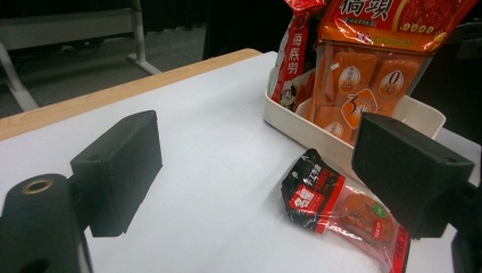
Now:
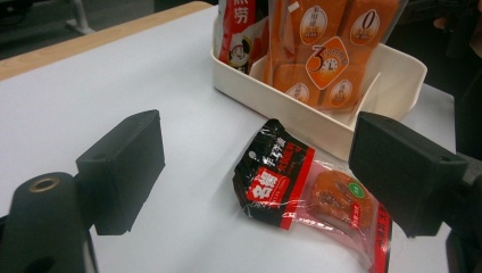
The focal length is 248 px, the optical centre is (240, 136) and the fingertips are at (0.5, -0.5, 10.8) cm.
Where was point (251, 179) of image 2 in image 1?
[293, 192]
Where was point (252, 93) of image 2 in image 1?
[296, 127]
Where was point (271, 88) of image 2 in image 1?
[312, 124]
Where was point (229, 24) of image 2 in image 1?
[282, 74]
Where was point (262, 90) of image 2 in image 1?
[304, 125]
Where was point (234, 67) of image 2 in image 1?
[283, 106]
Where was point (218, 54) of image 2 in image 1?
[271, 94]
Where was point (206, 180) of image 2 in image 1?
[258, 190]
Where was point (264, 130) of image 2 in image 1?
[304, 156]
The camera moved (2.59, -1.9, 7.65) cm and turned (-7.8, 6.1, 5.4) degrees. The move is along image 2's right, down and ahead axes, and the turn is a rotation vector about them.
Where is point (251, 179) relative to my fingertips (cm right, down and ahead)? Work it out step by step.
Match in image 1: (293, 192)
Lens distortion: small
Corrected for the turn = (293, 192) rotated by (7.8, -6.1, -5.4) degrees = (268, 153)
Parallax in y = 153 - 179 = -26 px
Pixels from centre = 153 - 136 = 17 px
Depth = (focal length × move down - pixels from centre × move ahead) / parallax = (248 × (-1.9) - 17 × 7.65) / (-26) = (-471.2 - 130.05) / (-26) = -601.25 / (-26) = 23.1 cm
Right of the camera = (x - centre x) × depth / focal length = (251 - 240) × 23.1 / 248 = 1.0 cm
Down from the camera = (y - centre y) × depth / focal length = (179 - 136) × 23.1 / 248 = 4.0 cm
Offset = (right, down, depth) - fingertips = (1.0, 4.0, 23.1) - (0.5, -0.5, 10.8) = (0.5, 4.5, 12.3) cm
Between the fingers? no
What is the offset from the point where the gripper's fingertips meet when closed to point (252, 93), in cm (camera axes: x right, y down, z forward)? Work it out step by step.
Match in image 1: (296, 127)
Lens distortion: small
Corrected for the turn = (296, 127) rotated by (7.8, -6.1, -5.4) degrees = (267, 89)
Parallax in x = 267 - 252 = 15 px
Pixels from centre = 267 - 240 = 27 px
Depth = (focal length × move right - pixels from centre × move ahead) / parallax = (248 × 2.59 - 27 × 7.65) / 15 = (642.32 - 206.55) / 15 = 435.77 / 15 = 29.1 cm
Right of the camera = (x - centre x) × depth / focal length = (252 - 240) × 29.1 / 248 = 1.4 cm
Down from the camera = (y - centre y) × depth / focal length = (93 - 136) × 29.1 / 248 = -5.0 cm
Offset = (right, down, depth) - fingertips = (1.4, -5.0, 29.1) - (0.5, -0.5, 10.8) = (0.9, -4.5, 18.3) cm
Between the fingers? no
